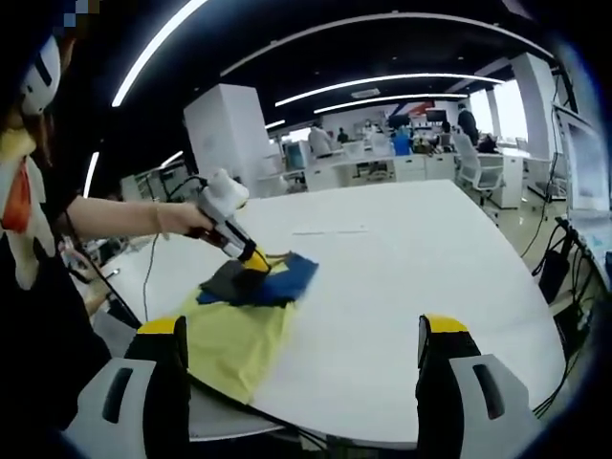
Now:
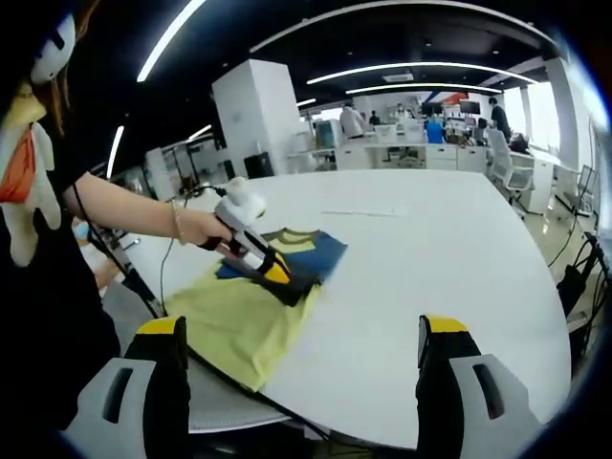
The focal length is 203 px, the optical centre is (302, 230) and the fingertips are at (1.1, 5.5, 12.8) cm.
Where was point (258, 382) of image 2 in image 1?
[246, 395]
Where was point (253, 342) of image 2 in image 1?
[238, 359]
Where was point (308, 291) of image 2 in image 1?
[284, 308]
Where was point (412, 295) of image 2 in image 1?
[387, 303]
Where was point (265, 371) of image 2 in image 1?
[252, 385]
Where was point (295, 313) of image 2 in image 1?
[274, 330]
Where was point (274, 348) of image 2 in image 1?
[258, 363]
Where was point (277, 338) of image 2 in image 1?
[260, 355]
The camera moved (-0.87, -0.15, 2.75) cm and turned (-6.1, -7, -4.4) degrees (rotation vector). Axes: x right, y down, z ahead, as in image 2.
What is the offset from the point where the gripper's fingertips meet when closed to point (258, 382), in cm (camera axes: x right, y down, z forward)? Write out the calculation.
Same point in image 1: (246, 395)
Lens distortion: too large to triangulate
Depth by eye ≈ 22.0 cm
Right of the camera ≈ -6.1 cm
Down from the camera ≈ 21.4 cm
Offset = (right, down, depth) − fingertips = (-6.1, 21.4, 22.0) − (1.1, 5.5, 12.8) = (-7.2, 15.9, 9.2) cm
Is that point where the fingertips would close? no
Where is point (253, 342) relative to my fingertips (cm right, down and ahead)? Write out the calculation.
Same point in image 1: (238, 359)
Lens distortion: too large to triangulate
Depth by eye ≈ 29.0 cm
Right of the camera ≈ -7.9 cm
Down from the camera ≈ 18.6 cm
Offset = (right, down, depth) − fingertips = (-7.9, 18.6, 29.0) − (1.1, 5.5, 12.8) = (-9.0, 13.1, 16.2) cm
Is that point where the fingertips would close? no
